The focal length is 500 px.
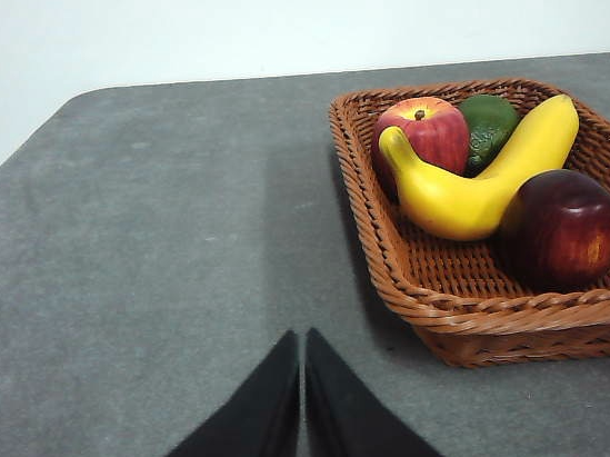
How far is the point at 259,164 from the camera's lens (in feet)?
1.55

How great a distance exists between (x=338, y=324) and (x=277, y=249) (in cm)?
8.6

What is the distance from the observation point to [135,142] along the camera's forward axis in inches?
20.84

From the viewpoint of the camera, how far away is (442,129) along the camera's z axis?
34.2 cm

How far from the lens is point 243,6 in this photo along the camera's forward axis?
641 millimetres

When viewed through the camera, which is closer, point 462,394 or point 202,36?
point 462,394

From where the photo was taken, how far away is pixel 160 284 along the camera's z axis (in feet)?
1.08

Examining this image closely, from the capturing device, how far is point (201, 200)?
0.42 metres

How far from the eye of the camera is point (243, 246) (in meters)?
0.36

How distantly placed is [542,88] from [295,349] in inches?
15.69

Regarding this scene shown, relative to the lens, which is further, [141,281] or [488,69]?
[488,69]

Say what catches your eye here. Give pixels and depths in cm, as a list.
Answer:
- banana (486, 175): 33.0 cm
- apple (426, 133): 33.8 cm
- basket (471, 310): 20.9 cm
- plum (561, 230): 26.2 cm
- green fruit (490, 125): 38.2 cm

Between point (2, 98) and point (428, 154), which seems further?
point (2, 98)

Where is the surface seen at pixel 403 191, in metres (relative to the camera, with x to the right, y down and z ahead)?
(0.058, -0.022, 0.295)

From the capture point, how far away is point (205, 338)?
0.945ft

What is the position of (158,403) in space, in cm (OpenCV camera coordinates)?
(-7.3, 8.7, 25.3)

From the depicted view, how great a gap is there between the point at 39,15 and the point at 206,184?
0.38m

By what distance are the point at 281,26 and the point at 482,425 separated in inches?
22.20
